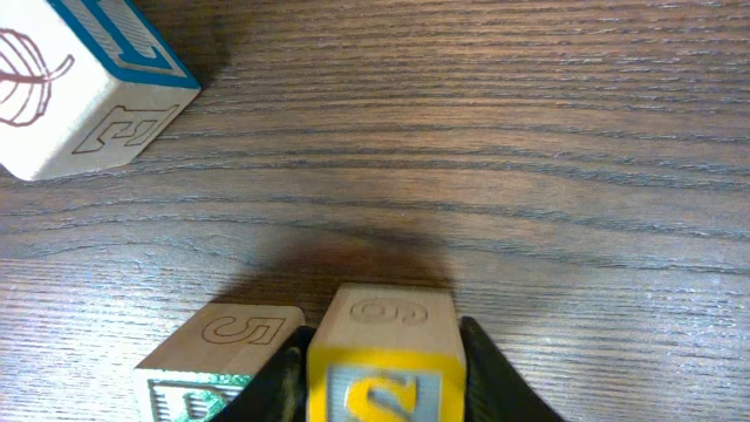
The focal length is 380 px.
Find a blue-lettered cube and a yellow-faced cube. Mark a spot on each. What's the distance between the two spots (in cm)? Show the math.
Blue-lettered cube: at (97, 83), depth ≈ 6.8 cm
Yellow-faced cube: at (387, 359), depth ≈ 7.4 cm
Offset in the image plane ≈ 7.3 cm
Depth offset = 7.4 − 6.8 = 0.6 cm
Total distance = √(offset in the image plane² + depth offset²) = √(7.3² + 0.6²) = 7.3 cm
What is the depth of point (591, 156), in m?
0.090
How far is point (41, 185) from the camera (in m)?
0.108
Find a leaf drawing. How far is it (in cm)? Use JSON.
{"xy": [27, 77], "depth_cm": 6.9}
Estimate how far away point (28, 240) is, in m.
0.113
